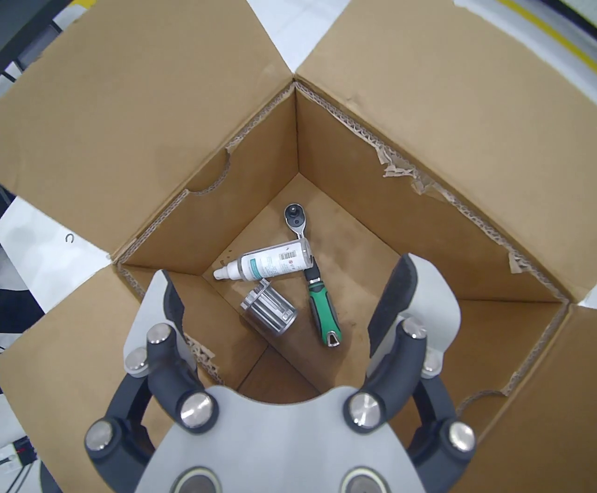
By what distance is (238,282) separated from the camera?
0.330 meters

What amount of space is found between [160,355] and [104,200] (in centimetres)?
15.1

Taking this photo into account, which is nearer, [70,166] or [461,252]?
[70,166]

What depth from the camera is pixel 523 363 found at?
0.540 feet

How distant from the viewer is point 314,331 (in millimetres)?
314

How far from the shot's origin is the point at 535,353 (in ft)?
0.535

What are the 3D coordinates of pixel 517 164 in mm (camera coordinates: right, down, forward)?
(171, -65, 161)

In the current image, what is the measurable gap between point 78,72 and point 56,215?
9.9cm

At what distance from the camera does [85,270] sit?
35.7cm

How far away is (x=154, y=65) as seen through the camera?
14.6cm

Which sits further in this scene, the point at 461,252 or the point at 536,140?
the point at 461,252

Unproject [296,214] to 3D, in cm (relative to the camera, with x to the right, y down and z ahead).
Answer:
(0.3, -4.5, 32.3)

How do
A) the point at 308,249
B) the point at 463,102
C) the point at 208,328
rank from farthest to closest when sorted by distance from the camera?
the point at 308,249
the point at 208,328
the point at 463,102

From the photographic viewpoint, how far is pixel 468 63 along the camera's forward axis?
0.542 ft

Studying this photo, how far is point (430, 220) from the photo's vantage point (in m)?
0.204

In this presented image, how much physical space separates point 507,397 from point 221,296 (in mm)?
320

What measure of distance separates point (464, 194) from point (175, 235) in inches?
10.05

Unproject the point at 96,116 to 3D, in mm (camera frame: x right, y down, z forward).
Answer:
(-135, -90, 142)

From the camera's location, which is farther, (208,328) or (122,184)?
(208,328)

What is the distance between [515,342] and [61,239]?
629 millimetres

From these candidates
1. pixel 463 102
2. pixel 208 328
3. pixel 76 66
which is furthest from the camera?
pixel 208 328

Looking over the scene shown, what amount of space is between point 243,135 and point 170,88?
0.063 metres

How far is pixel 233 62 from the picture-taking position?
0.169 meters
